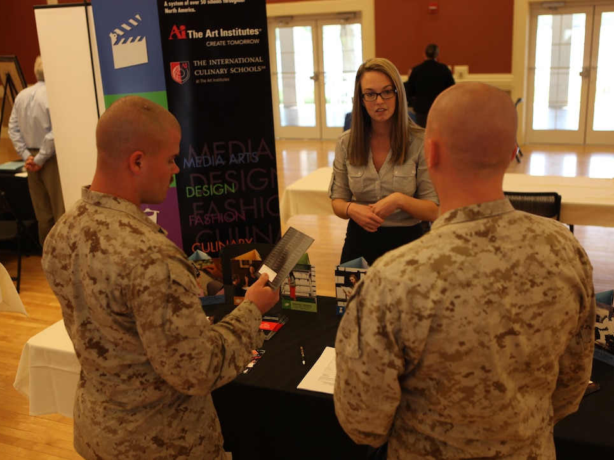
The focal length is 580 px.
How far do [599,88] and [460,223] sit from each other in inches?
377

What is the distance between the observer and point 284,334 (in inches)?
86.8

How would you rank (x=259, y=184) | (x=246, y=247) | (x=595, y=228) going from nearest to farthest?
(x=246, y=247)
(x=259, y=184)
(x=595, y=228)

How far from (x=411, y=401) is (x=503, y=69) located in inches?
371

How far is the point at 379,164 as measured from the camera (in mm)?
2549

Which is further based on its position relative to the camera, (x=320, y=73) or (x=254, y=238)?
(x=320, y=73)

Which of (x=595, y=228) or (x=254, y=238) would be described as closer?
(x=254, y=238)

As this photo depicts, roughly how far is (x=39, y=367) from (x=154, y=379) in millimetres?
1261

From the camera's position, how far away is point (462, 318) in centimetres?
106

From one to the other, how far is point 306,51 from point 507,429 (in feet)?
35.0

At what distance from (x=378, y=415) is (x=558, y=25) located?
9704 millimetres

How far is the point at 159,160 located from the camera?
1.41 metres

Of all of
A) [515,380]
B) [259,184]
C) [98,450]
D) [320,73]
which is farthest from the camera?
[320,73]

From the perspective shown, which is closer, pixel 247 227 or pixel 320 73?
pixel 247 227

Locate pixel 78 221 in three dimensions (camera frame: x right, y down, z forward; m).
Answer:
(-0.55, -0.02, 1.40)

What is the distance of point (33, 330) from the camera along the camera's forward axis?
13.7 ft

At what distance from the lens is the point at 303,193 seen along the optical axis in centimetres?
453

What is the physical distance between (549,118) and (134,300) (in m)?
9.73

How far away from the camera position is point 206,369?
53.7 inches

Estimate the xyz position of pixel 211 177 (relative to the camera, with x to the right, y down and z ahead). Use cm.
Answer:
(-49, -27, 299)

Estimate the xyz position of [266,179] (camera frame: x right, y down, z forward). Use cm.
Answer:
(-22, -27, 310)

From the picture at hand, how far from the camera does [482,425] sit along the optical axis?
1.14 meters

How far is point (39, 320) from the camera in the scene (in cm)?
434
